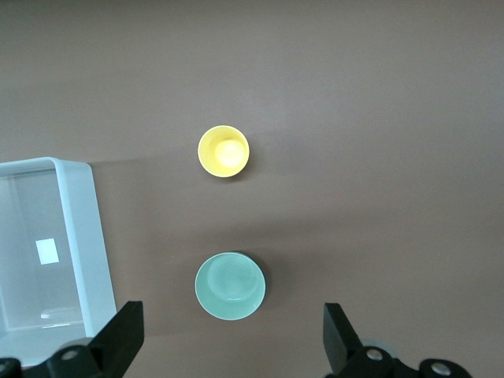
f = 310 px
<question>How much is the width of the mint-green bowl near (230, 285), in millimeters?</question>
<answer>Approximately 122 millimeters.</answer>
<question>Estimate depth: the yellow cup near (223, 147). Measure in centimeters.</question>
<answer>Approximately 53.1 centimeters.</answer>
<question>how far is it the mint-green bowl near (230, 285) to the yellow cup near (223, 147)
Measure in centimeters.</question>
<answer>Approximately 25.1 centimeters.</answer>
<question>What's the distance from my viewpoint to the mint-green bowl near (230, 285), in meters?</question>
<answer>Approximately 0.561 meters.</answer>
